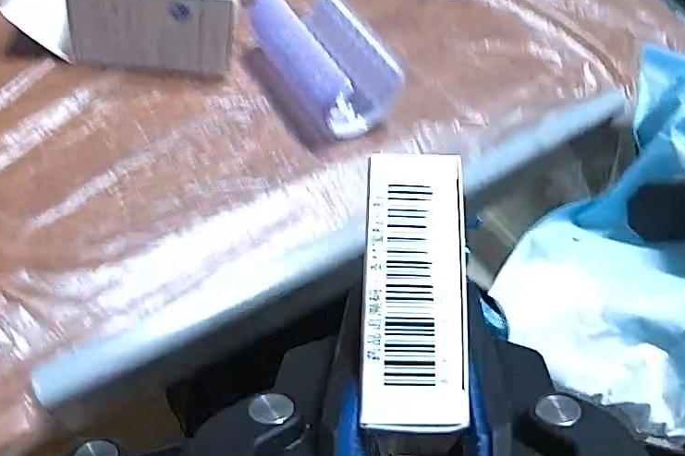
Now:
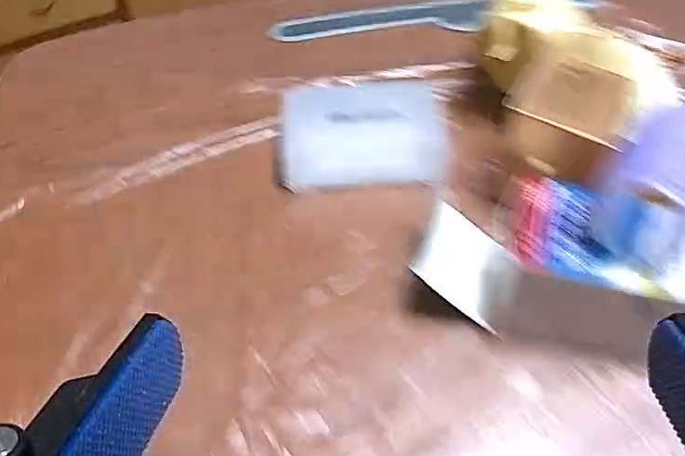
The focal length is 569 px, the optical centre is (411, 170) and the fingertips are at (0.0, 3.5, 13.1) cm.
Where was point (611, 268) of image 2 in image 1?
out of view
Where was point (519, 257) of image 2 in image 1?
out of view
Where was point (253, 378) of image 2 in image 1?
out of view
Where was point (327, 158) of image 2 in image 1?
out of view
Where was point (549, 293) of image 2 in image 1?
[93, 4]
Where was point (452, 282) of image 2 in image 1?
[33, 22]
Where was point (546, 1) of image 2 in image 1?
out of view
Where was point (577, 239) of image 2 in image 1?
out of view
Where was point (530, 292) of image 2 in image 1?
[78, 7]
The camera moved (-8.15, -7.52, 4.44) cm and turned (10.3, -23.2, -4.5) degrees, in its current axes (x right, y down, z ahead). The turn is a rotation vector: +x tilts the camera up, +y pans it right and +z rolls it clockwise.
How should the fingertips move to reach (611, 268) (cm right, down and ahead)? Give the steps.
In image 1: out of view, so can't triangulate
Depth ≈ 17.6 cm
Right of the camera ≈ 6.5 cm
Down from the camera ≈ 3.2 cm
Offset = (right, down, depth) - fingertips = (6.5, 3.2, 17.6) - (0.0, 3.5, 13.1) = (6.5, -0.3, 4.5) cm
Between the fingers? no
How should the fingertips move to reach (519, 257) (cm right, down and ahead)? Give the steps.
In image 1: out of view, so can't triangulate
Depth ≈ 18.0 cm
Right of the camera = (x - centre x) × depth / focal length = (519 - 411) × 18.0 / 569 = 3.4 cm
Down from the camera = (y - centre y) × depth / focal length = (257 - 170) × 18.0 / 569 = 2.8 cm
Offset = (right, down, depth) - fingertips = (3.4, 2.8, 18.0) - (0.0, 3.5, 13.1) = (3.4, -0.7, 4.9) cm
Between the fingers? no
